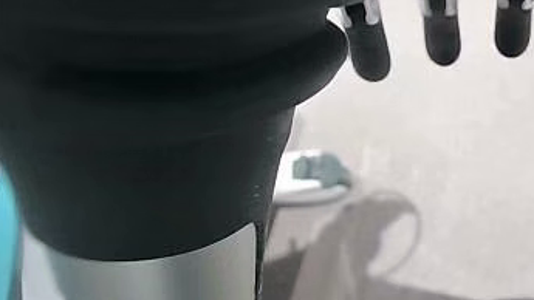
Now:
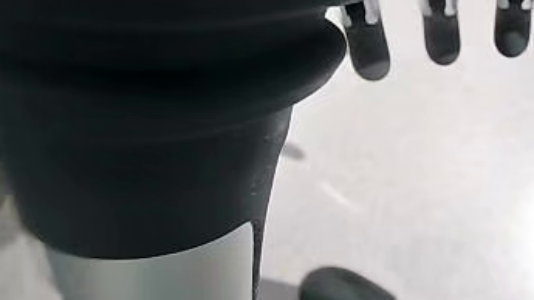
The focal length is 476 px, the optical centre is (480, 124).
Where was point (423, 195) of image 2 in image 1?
out of view
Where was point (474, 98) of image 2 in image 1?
out of view
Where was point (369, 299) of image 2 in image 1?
out of view
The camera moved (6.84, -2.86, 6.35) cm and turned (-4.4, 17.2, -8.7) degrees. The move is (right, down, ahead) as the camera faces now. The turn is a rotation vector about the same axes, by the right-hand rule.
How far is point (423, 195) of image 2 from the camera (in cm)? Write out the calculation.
In image 1: out of view, so can't triangulate
Estimated depth ≈ 55.4 cm
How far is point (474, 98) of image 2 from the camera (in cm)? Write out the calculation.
In image 1: out of view, so can't triangulate
Estimated depth ≈ 56.5 cm
